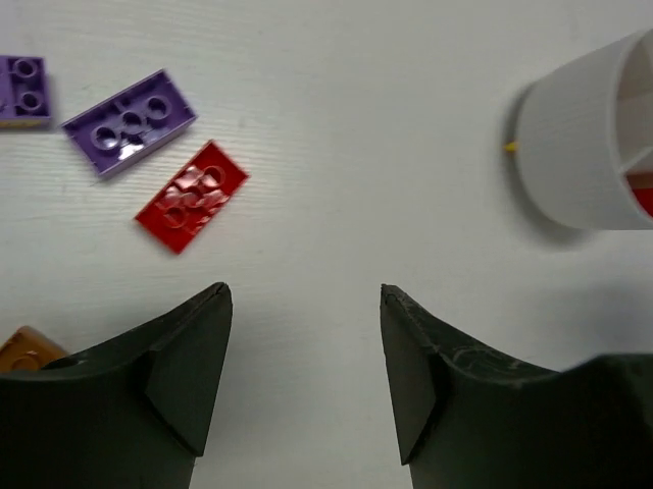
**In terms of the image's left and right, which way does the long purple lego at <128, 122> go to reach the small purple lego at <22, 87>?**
left

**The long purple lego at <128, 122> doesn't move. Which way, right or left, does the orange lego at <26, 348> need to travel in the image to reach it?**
right

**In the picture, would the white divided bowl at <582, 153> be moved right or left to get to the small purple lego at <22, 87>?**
left

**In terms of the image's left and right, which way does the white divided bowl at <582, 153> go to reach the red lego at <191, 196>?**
left

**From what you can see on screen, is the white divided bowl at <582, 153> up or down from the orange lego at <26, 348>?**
up

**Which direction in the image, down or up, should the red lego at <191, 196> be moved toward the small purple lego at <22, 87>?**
up

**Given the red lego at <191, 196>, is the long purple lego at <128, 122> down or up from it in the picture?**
up

